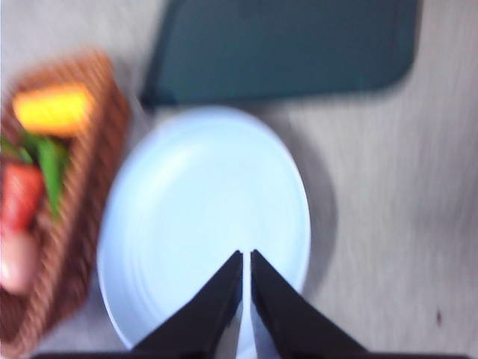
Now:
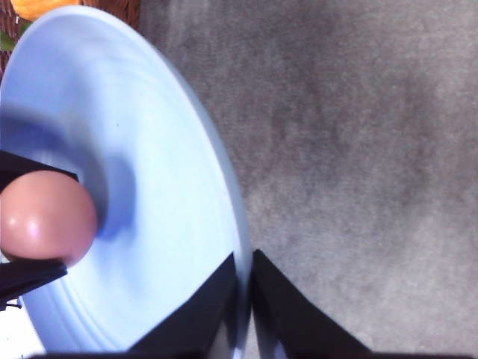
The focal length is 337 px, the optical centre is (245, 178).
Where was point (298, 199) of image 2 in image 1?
hidden
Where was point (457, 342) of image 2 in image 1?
out of view
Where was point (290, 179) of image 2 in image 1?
hidden
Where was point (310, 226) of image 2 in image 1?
hidden
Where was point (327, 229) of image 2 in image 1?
hidden
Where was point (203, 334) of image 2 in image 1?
on the gripper
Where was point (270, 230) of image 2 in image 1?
hidden
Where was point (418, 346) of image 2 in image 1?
out of view
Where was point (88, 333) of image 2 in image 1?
out of view
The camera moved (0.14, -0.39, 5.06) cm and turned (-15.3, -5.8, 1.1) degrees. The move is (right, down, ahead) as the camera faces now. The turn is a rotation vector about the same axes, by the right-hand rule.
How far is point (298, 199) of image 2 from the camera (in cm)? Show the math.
Match in image 1: hidden, so can't triangulate
Depth ≈ 20.5 cm
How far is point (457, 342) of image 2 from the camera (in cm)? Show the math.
Match in image 1: out of view, so can't triangulate
Depth ≈ 15.5 cm
